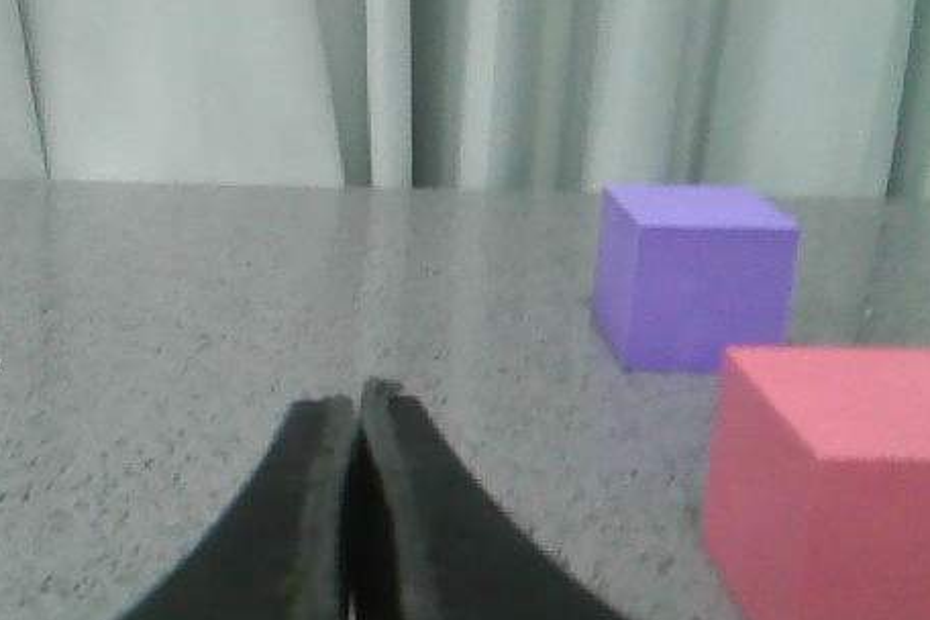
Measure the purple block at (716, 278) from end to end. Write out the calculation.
Physical size ~ 7.9 cm
Endpoints: (596, 278), (792, 278)
Size in pixels = 792 - 596 = 196 px
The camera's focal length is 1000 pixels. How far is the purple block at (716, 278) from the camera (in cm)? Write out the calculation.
Distance = focal length * physical size / size in pixels = 1000 * 7.9 / 196 = 40.3 cm
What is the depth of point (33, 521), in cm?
29.7
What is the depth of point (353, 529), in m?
0.103
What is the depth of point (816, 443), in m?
0.231
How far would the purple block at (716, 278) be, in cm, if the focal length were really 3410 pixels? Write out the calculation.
Distance = focal length * physical size / size in pixels = 3410 * 7.9 / 196 = 137.4 cm
